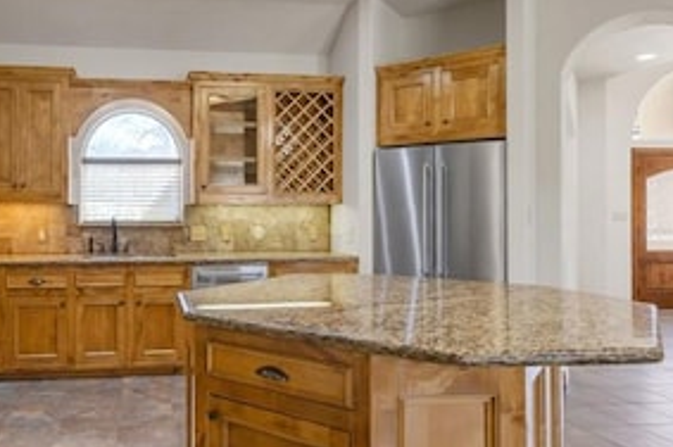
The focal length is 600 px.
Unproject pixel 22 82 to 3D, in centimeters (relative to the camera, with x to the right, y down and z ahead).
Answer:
(-253, -114, 435)

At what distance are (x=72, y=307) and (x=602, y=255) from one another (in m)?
6.09

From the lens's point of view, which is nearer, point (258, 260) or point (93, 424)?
point (93, 424)

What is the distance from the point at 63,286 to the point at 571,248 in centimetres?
376

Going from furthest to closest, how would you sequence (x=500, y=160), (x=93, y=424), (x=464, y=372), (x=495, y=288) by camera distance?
1. (x=500, y=160)
2. (x=93, y=424)
3. (x=495, y=288)
4. (x=464, y=372)

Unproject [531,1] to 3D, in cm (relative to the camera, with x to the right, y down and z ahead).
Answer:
(128, -155, 437)

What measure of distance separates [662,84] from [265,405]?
8.48 meters

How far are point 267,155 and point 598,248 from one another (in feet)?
14.8

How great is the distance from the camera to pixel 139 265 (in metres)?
4.35

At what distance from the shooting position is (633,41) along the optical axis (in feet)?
19.7

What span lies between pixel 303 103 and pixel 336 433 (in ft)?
12.6

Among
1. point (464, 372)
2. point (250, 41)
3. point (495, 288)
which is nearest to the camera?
point (464, 372)

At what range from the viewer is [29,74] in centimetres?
435

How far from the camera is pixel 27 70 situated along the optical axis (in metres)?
4.33

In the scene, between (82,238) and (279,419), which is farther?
(82,238)

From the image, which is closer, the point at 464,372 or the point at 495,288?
the point at 464,372

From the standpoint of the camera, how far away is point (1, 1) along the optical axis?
418 centimetres

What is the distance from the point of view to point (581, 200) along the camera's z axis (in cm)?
775

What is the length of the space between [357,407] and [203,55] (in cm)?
421

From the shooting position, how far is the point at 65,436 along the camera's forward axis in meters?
3.16

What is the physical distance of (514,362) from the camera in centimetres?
148

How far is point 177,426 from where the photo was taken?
3448 millimetres

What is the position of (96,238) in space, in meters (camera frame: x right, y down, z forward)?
(-2.10, 0.13, 4.86)
